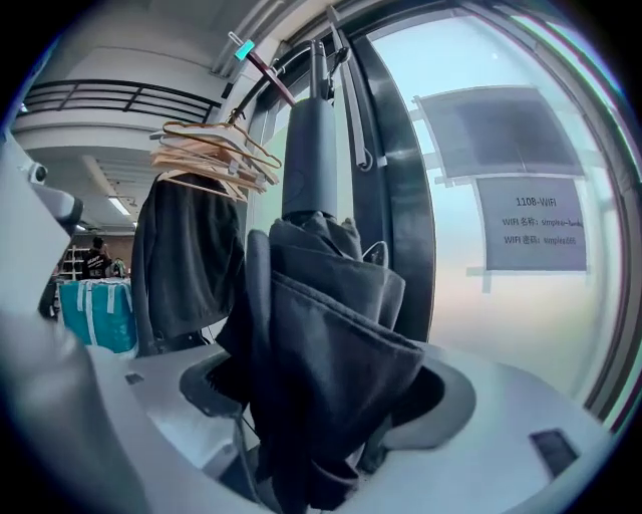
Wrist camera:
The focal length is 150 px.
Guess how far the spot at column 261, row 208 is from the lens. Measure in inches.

32.9 inches

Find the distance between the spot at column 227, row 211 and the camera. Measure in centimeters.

66.7 centimeters

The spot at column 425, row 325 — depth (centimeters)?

29.9 centimeters

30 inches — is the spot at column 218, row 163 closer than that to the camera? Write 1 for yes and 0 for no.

1

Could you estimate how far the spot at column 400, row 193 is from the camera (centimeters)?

33.9 centimeters

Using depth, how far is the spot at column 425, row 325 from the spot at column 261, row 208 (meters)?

0.927 meters

